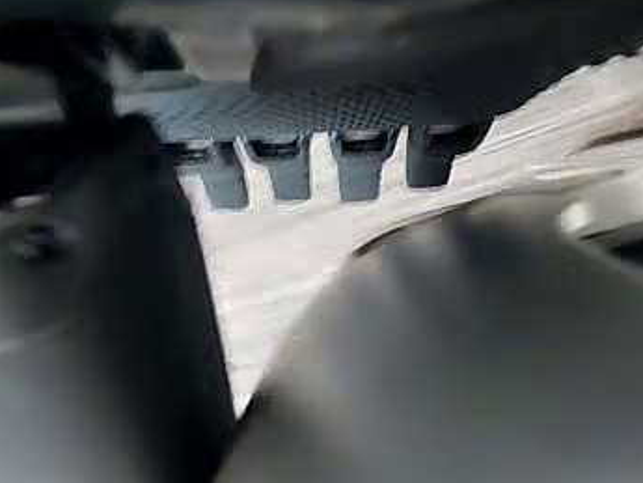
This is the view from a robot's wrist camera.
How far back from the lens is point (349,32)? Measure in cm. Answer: approximately 5.1 centimeters
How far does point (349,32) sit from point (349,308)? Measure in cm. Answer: approximately 3.9 centimeters
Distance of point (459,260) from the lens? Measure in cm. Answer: approximately 7.4 centimeters
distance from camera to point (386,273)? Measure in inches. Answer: approximately 3.0 inches
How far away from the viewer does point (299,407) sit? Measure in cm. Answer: approximately 6.7 centimeters
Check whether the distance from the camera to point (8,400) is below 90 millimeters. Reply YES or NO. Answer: YES
